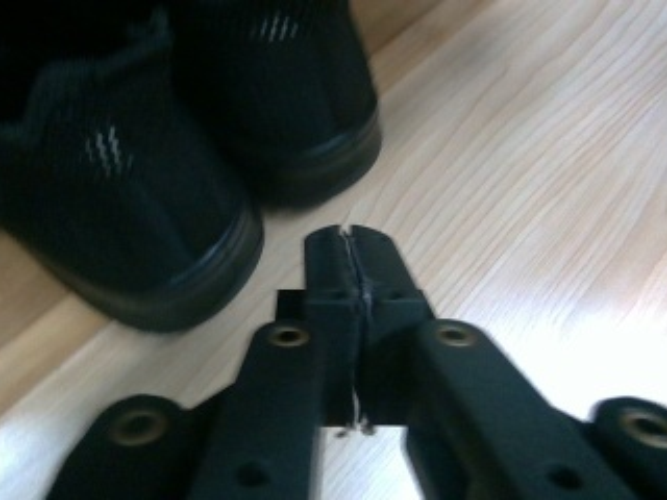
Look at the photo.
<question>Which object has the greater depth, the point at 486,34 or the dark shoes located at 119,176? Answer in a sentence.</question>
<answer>Checking the point at 486,34 against the dark shoes located at 119,176, the farther from the camera turns out to be the point at 486,34.</answer>
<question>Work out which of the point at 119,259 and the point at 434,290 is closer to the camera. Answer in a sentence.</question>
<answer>For the point at 119,259 versus the point at 434,290, closer to the camera is the point at 119,259.</answer>
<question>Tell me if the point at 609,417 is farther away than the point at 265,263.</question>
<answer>No.</answer>
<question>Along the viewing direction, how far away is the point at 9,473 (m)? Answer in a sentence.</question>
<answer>The image puts the point at 9,473 at a depth of 0.181 metres.</answer>
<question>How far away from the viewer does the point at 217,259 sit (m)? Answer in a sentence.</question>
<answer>From the lens, the point at 217,259 is about 0.176 metres away.</answer>
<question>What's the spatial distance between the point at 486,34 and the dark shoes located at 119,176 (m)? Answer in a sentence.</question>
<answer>Measured point to point, the point at 486,34 and the dark shoes located at 119,176 are 0.280 metres apart.</answer>
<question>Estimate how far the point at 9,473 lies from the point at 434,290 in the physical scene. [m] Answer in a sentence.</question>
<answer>The vector from the point at 434,290 to the point at 9,473 has a length of 0.211 metres.</answer>
